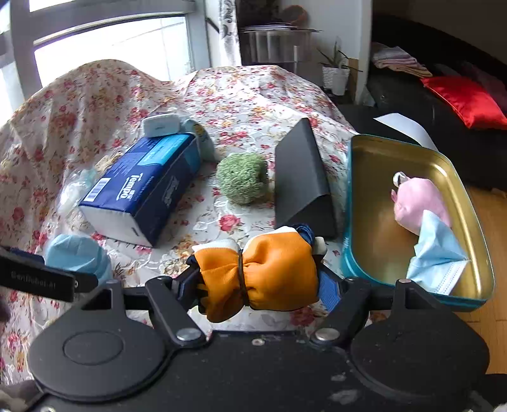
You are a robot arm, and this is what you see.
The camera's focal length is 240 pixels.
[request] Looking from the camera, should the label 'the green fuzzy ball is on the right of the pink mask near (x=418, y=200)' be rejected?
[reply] yes
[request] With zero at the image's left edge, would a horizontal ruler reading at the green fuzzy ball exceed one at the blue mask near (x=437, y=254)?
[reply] no
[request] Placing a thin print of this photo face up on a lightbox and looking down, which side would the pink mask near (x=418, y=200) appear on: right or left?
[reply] right
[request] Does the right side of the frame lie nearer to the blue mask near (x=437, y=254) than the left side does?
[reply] yes
